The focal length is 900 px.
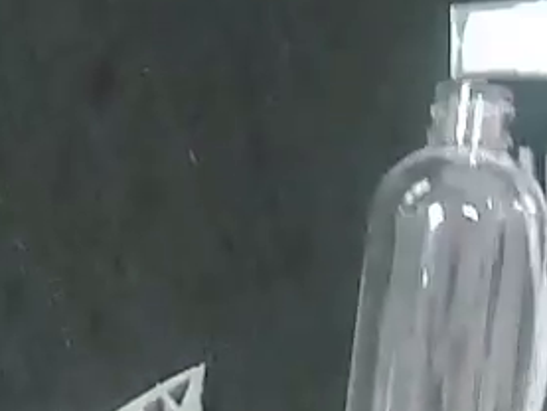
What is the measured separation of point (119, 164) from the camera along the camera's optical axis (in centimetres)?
24.3

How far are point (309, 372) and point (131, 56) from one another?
96 millimetres

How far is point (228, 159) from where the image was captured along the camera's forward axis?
9.41 inches

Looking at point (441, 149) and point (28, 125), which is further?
point (28, 125)

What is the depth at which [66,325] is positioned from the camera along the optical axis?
241 mm

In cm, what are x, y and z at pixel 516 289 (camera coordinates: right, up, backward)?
(5.5, -1.9, -20.2)

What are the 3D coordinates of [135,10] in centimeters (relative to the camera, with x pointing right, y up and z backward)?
(-3.7, 5.2, -24.6)

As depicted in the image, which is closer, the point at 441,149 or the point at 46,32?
the point at 441,149

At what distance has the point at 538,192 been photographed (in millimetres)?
211

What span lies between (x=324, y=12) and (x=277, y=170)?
43 mm

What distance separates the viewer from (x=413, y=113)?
233 mm

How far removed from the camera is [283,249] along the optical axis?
235 millimetres

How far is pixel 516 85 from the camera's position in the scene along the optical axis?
23.0 centimetres

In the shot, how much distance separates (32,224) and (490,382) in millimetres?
127

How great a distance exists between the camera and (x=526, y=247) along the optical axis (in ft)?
0.664

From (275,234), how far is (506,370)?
0.228ft

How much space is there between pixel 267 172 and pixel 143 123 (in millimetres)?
36

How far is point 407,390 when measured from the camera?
0.667ft

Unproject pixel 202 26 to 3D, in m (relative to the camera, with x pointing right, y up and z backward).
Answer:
(-0.019, 0.047, -0.243)

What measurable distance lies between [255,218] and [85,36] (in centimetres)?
6.7
